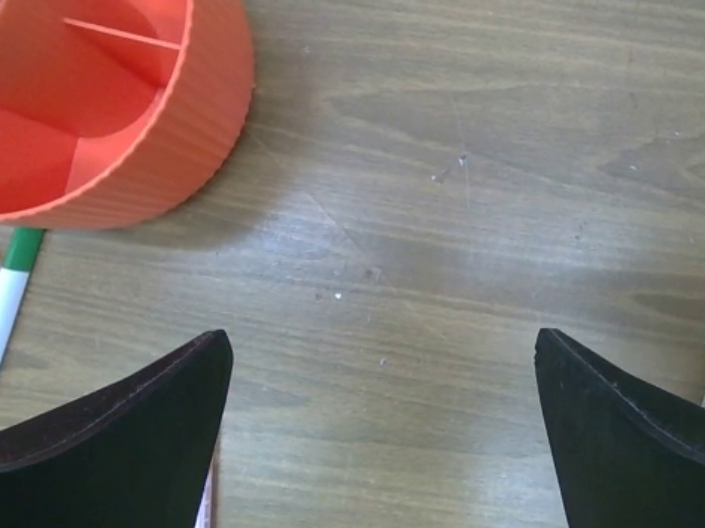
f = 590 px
Q: Looking at this photo, is the spot at (249, 273) or the spot at (191, 424) farther from where the picture was taken? Tell me briefly.
A: Probably the spot at (249, 273).
Q: Checking: how far is the spot at (641, 276) from my camera right now? A rough figure will do. Tell me briefly.
A: Close to 26cm.
Q: How far from the camera would you say the spot at (333, 26) is? A rough figure will do. Tell me briefly.
A: Approximately 29cm.
